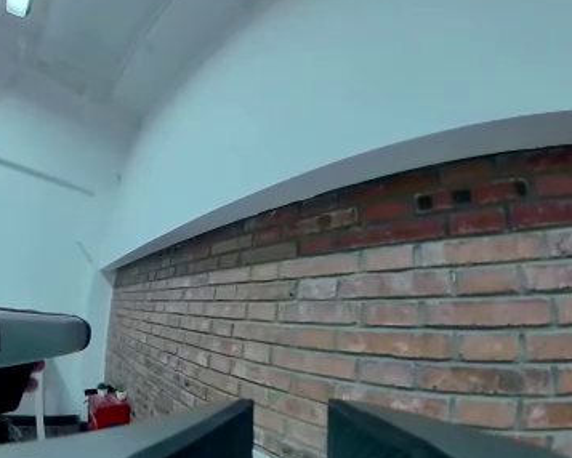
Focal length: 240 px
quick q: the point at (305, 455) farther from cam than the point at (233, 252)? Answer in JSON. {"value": false}
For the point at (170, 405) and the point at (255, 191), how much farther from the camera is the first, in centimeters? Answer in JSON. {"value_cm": 16.2}
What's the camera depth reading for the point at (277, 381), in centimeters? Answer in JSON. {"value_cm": 51.2}
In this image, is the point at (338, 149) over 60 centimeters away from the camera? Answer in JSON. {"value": false}
